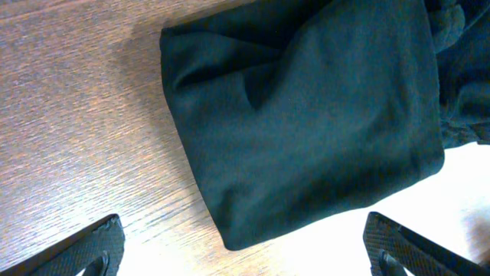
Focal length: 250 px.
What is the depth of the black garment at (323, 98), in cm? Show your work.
True span ~ 18.3 cm
Edges: (183, 145), (437, 60)
Span in pixels = sqrt((437 - 183)**2 + (145 - 60)**2) = 268 px
Distance from the camera = focal length * true span / span in pixels = 250 * 18.3 / 268 = 17.1 cm
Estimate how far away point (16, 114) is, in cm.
14.7
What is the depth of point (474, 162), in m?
0.293
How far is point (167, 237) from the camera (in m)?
0.204
